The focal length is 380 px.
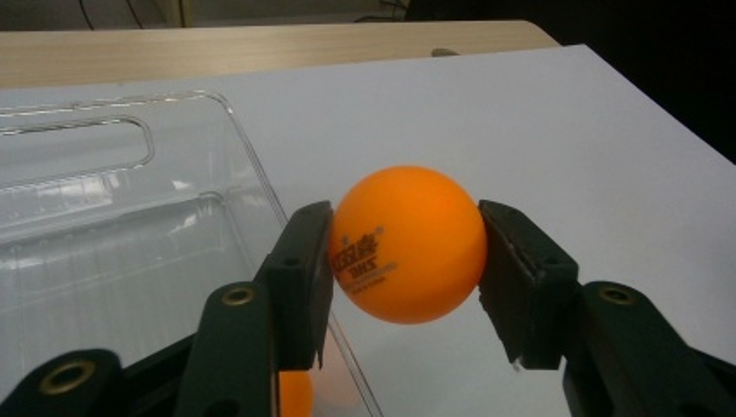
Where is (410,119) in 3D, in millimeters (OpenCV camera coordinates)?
(39, -79, 335)

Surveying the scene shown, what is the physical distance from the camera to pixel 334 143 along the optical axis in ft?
0.953

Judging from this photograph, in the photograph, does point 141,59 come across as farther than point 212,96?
Yes

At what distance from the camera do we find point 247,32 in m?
0.385

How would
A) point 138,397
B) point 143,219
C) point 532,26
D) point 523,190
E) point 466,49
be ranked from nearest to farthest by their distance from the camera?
point 138,397, point 143,219, point 523,190, point 466,49, point 532,26

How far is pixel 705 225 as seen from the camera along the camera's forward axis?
14.29 inches

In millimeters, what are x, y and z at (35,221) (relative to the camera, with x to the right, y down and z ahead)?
(-174, 7, 196)

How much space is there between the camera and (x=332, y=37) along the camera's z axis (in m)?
0.423

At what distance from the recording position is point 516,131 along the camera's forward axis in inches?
14.55

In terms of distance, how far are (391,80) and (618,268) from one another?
25.3cm

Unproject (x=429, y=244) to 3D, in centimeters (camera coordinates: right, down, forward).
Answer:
(1.2, 0.7, 7.0)

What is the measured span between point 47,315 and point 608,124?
0.519m

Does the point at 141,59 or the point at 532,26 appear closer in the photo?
the point at 141,59

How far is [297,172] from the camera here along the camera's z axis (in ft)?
0.864

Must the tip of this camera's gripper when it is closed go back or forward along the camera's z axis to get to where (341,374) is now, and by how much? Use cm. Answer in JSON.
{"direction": "forward", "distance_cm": 7.8}

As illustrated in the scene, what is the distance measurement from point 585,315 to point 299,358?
2.09 inches

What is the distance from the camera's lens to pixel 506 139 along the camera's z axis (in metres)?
0.357

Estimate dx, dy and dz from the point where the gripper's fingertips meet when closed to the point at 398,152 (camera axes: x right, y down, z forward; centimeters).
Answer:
(1.5, -5.2, 19.2)

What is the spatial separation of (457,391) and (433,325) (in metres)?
0.037

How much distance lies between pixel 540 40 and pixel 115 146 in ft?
1.938

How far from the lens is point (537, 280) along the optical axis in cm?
6.5

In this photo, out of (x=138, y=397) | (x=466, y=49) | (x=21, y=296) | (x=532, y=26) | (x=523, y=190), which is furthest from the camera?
(x=532, y=26)

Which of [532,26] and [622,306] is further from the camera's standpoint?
[532,26]

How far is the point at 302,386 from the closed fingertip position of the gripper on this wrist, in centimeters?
8.4

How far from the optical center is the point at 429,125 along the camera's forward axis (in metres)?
0.336

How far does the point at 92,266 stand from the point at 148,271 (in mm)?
26

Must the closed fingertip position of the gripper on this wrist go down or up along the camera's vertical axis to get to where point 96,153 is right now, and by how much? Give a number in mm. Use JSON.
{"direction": "up", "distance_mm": 40}
